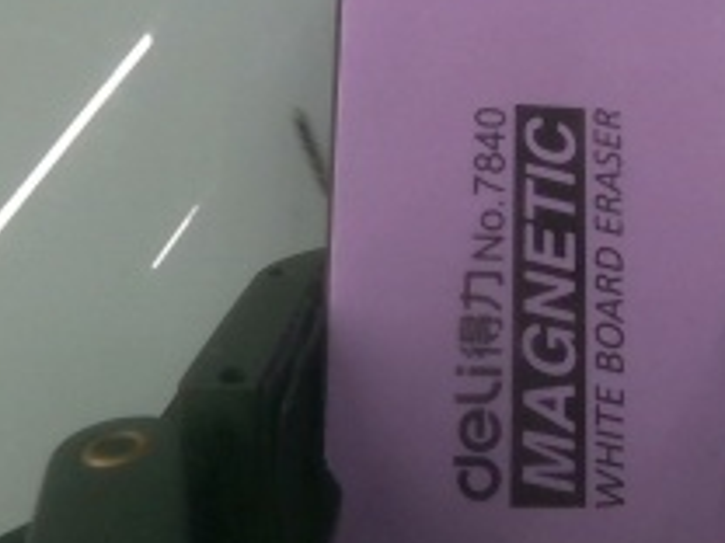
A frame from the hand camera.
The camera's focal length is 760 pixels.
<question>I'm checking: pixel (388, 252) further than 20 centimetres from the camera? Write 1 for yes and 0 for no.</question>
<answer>0</answer>
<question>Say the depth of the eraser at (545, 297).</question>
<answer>7.9 centimetres</answer>
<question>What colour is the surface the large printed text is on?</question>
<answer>Purple.</answer>
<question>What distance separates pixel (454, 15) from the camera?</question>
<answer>8.3 centimetres</answer>
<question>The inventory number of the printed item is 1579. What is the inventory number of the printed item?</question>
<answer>1579</answer>
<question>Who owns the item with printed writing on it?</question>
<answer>Can't tell from the photo.</answer>
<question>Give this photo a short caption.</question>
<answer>A magnetic whiteboard eraser beside a dark gripper</answer>
